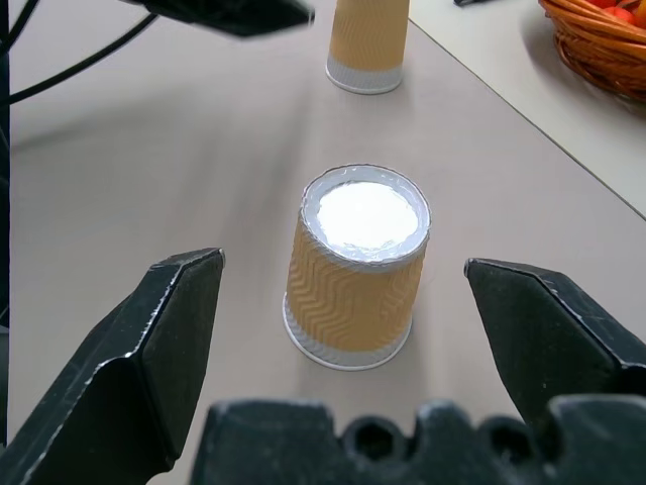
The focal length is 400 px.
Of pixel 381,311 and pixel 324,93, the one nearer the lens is pixel 381,311.
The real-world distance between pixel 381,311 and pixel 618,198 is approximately 8.8 inches.
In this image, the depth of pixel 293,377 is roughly 7.5 inches.
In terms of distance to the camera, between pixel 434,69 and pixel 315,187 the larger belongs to pixel 434,69.
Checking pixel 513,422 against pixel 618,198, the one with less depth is pixel 513,422.
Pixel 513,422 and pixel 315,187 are 4.8 inches apart.
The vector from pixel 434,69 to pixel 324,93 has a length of 4.5 inches.
